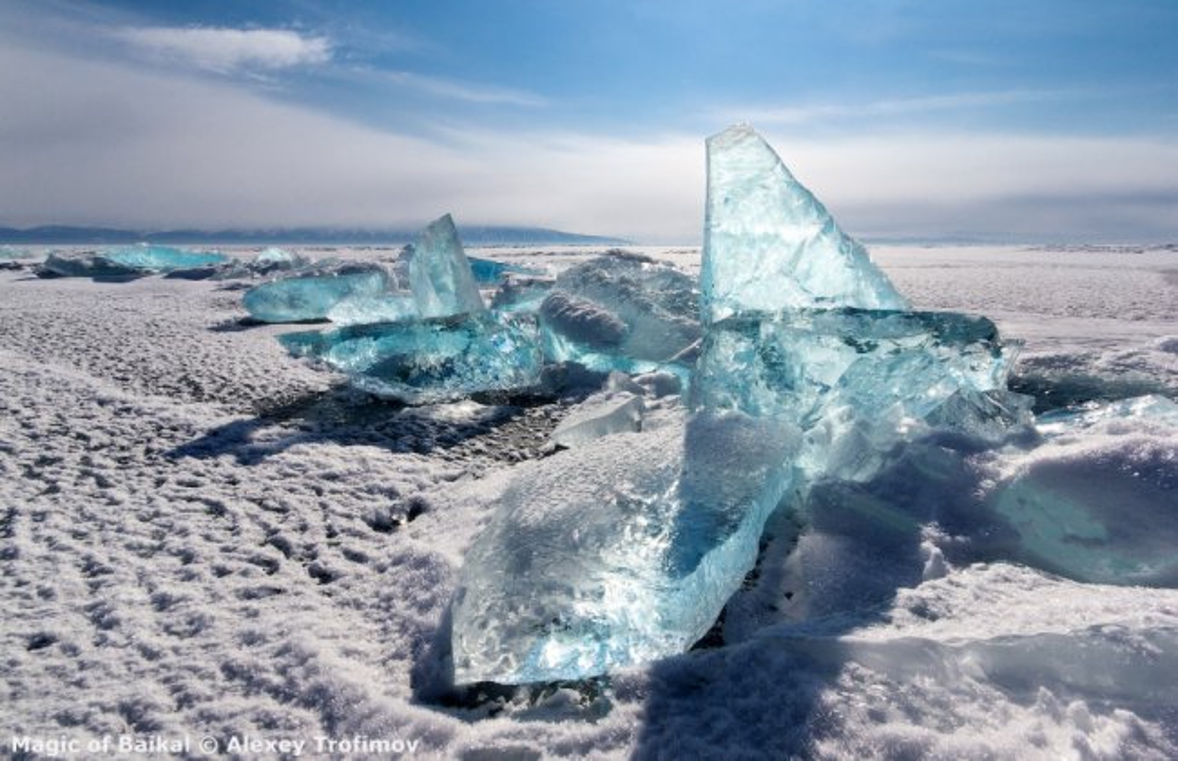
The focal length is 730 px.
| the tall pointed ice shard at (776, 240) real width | 0.4 m |
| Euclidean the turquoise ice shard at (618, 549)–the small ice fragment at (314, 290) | 3.3 m |
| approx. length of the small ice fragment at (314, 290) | 0.8 m |
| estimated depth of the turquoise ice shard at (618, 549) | 1.1 m |
